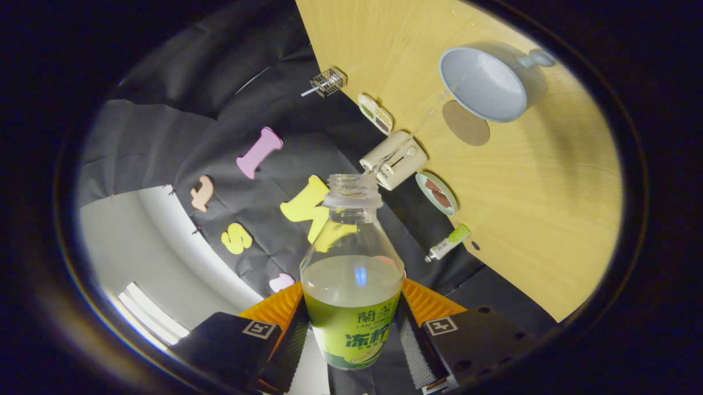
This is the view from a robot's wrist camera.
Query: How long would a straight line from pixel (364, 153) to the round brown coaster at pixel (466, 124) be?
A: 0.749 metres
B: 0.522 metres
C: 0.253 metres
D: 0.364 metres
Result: B: 0.522 metres
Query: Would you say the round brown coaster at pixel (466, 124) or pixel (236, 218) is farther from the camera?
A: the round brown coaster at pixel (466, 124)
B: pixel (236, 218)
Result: B: pixel (236, 218)
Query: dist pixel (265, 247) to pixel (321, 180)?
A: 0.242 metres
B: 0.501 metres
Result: B: 0.501 metres
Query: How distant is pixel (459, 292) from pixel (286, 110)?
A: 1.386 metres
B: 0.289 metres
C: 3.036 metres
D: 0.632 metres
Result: A: 1.386 metres
